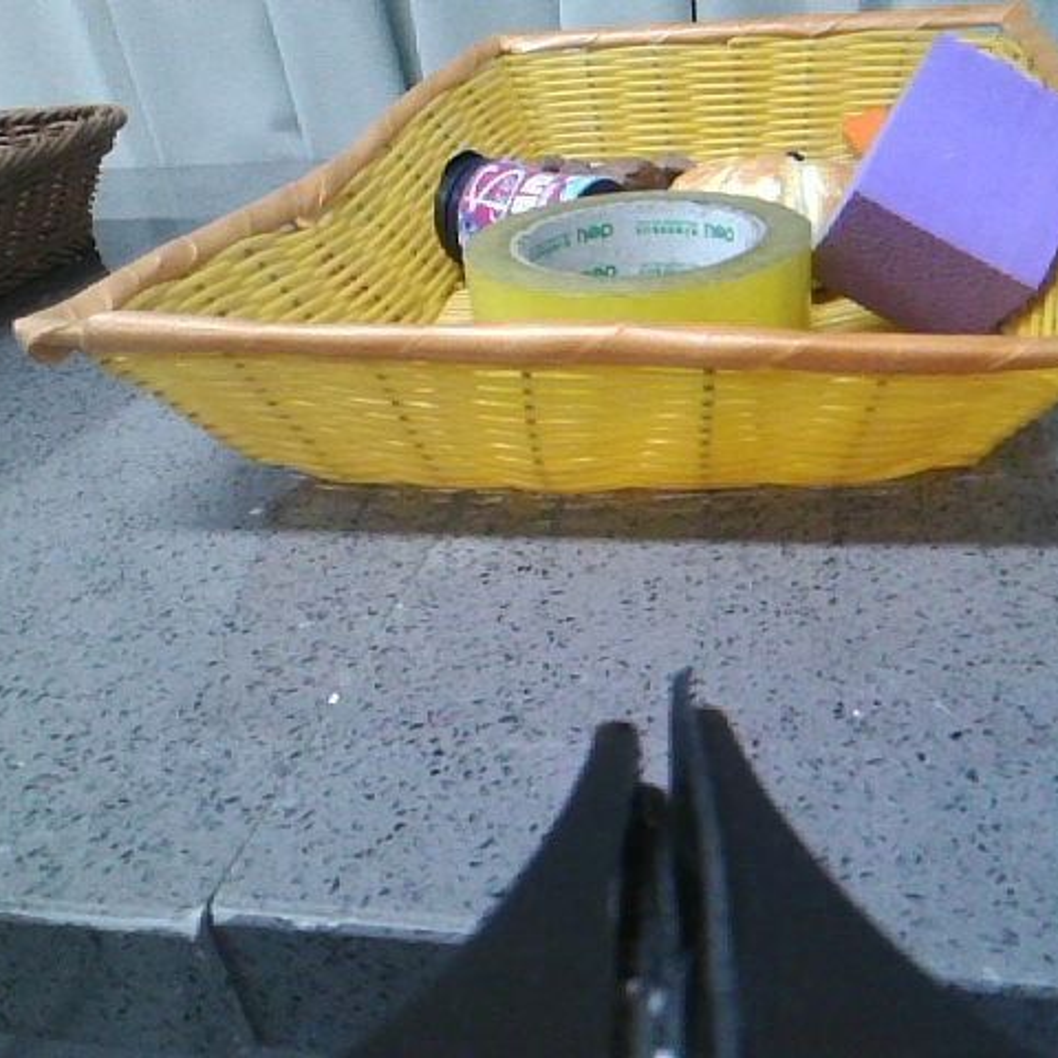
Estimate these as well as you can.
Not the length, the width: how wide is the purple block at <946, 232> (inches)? 2.4
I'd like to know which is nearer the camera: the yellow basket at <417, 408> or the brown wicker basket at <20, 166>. yellow basket
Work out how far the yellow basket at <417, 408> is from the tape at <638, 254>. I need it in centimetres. 13.2
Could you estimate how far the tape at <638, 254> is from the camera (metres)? 0.391
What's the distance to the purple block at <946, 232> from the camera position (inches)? 12.2
